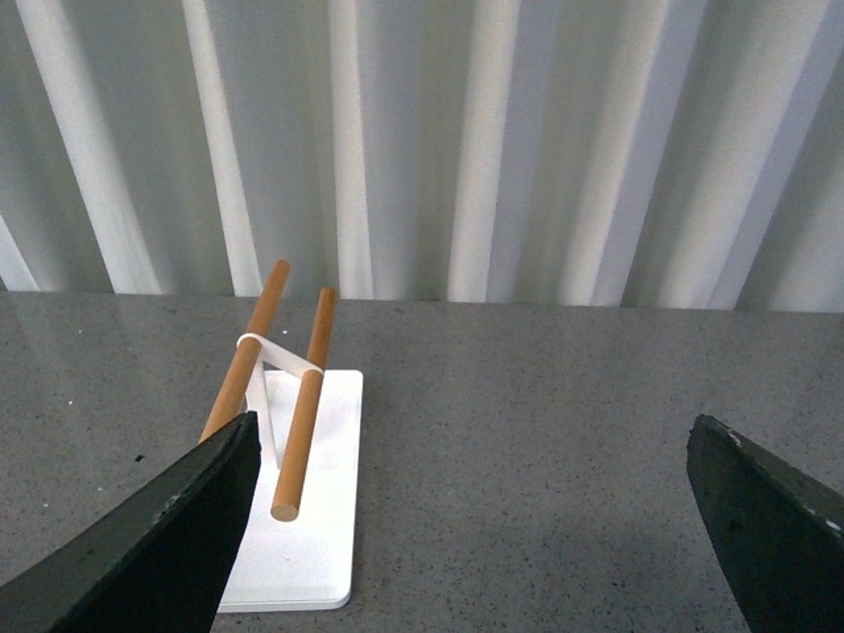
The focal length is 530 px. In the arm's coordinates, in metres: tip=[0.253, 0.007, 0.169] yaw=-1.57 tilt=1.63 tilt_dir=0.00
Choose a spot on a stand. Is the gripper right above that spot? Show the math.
Stand: at (310, 528)
Spot straight below the gripper: below the image
Gap right in the image ≈ -0.084 m
Gap up in the image ≈ 0.200 m
Image right, in the arm's axes = (cos(yaw), sin(yaw)) = (cos(-1.57), sin(-1.57)) = (0.001, -1.000)
Image up, in the arm's axes = (-sin(yaw), cos(yaw)) = (1.000, 0.001)
Move = gap right × image right + gap up × image up = -0.084 × (0.001, -1.000) + 0.200 × (1.000, 0.001) = (0.200, 0.084) m
Target = tip + move = (0.253, 0.007) + (0.200, 0.084) = (0.453, 0.091) m
Distance to move = √(0.200² + 0.084²) = 0.217 m
Lined up (within 0.02 m)? 0.217 ≥ 0.02, so no
